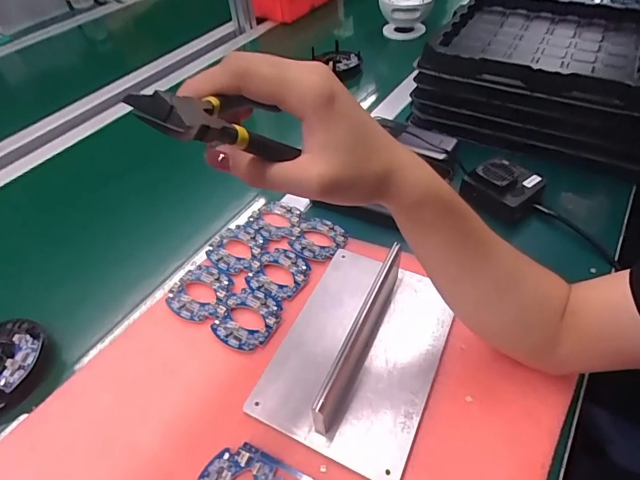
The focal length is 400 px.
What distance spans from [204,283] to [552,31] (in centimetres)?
64.0

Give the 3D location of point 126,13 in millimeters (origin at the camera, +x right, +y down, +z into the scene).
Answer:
(-619, -726, 1287)

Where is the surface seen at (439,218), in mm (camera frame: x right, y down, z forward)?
(77, -14, 261)

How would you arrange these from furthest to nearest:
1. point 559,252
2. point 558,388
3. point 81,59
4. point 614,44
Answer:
point 81,59 > point 614,44 > point 559,252 > point 558,388

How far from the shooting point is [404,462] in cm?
31.5

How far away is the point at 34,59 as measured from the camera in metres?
1.07

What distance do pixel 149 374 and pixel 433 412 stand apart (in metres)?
0.26

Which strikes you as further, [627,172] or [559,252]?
[627,172]

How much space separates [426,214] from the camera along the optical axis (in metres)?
0.26

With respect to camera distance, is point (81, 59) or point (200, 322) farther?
point (81, 59)

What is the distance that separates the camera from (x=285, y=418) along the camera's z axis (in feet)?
1.11

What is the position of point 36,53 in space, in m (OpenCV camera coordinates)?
(-0.746, -0.490, 1.058)

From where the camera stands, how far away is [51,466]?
13.17 inches

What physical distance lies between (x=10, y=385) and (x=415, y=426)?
0.37 metres

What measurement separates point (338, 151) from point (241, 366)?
24.6cm

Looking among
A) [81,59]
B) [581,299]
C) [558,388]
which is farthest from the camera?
[81,59]

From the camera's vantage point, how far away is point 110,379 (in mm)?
376

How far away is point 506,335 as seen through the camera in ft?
1.05

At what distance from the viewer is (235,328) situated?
1.323ft

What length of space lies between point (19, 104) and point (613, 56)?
1.41 meters

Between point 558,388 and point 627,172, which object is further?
point 627,172

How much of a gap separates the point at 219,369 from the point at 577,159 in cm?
51.7

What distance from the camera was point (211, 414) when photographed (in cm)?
35.3
